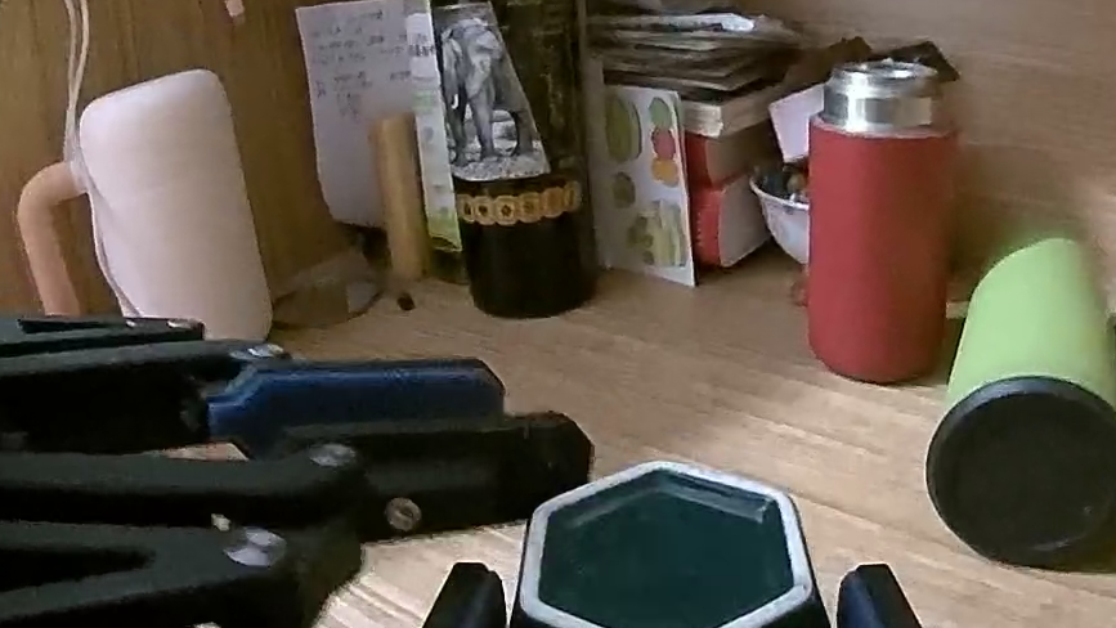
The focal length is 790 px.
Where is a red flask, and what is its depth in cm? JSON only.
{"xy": [883, 148], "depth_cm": 28.2}
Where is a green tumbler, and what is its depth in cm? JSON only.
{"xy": [1034, 461], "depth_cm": 21.3}
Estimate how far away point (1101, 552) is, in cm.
23.0
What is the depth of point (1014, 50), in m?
0.384
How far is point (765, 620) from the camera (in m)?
0.104
